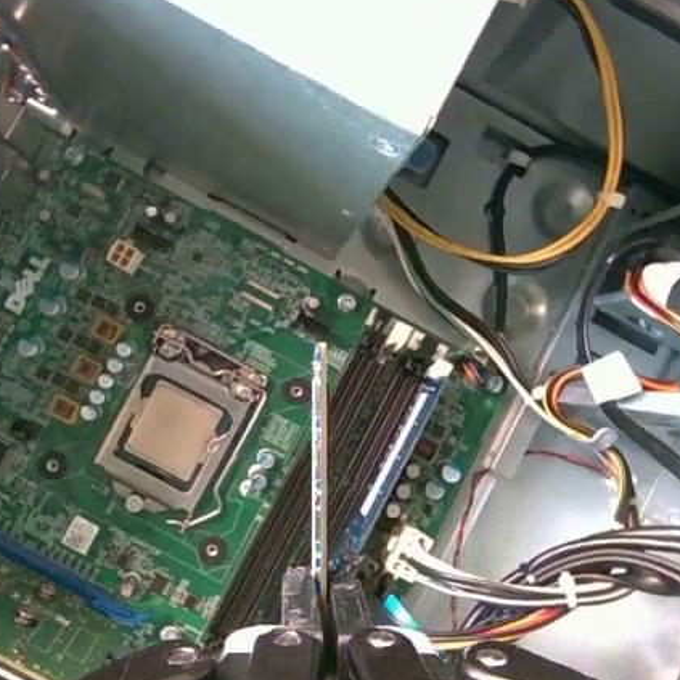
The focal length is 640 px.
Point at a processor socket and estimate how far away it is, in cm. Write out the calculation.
Pixel: (190, 410)
Edges: (149, 497), (221, 355)
Size in the image = √((221 − 149)² + (497 − 355)²) = 159 px
Actual size ≈ 6.5 cm
Distance from the camera = focal length × actual size / size in the image = 640 × 6.5 / 159 = 26.2 cm
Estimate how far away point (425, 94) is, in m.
0.133
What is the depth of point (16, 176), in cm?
26.4
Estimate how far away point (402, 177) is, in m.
0.288
